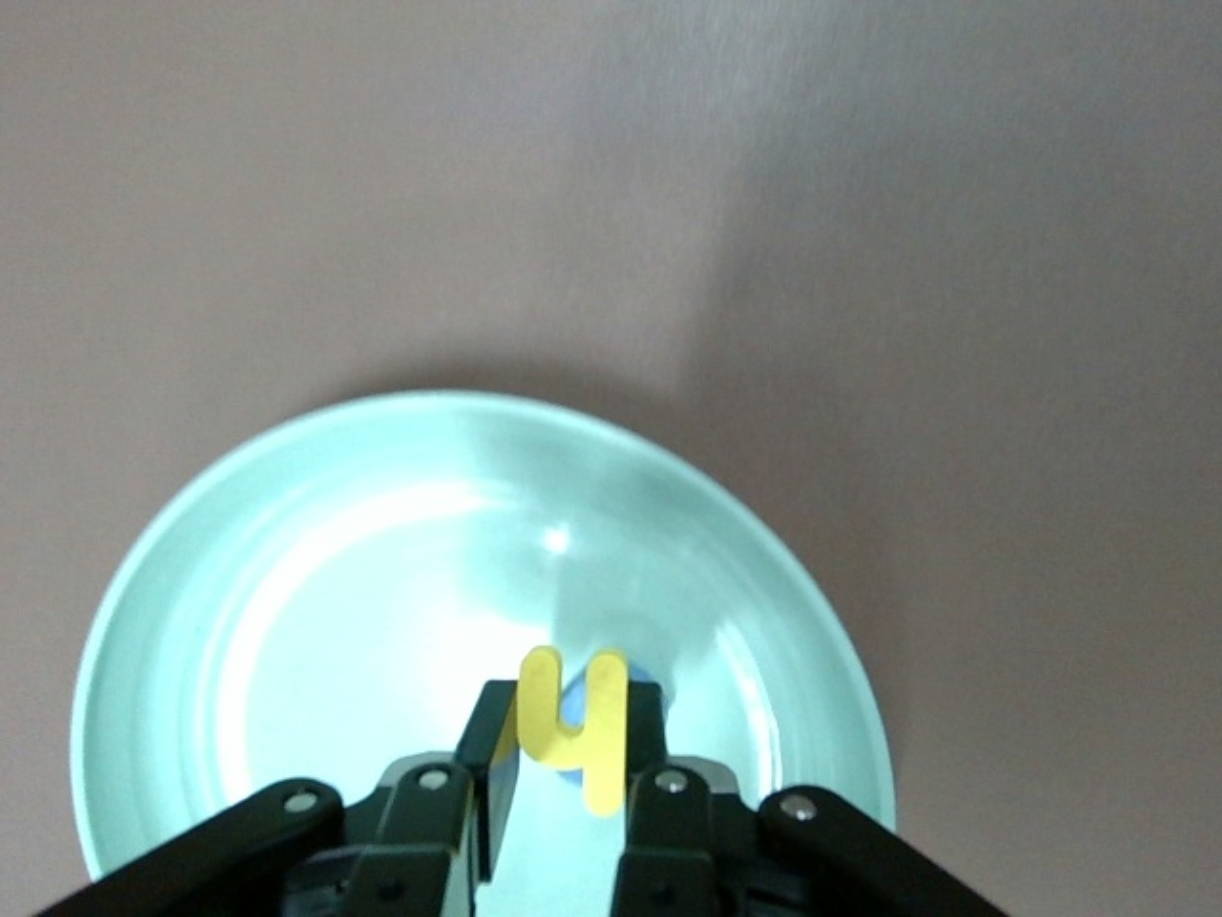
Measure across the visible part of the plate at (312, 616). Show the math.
Real span ~ 17.5 cm
Edges: (87, 644), (824, 598)
Apparent span = sqrt((824 - 87)**2 + (644 - 598)**2) = 738 px
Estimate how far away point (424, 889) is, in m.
0.086
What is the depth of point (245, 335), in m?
0.194
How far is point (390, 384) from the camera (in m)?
0.191
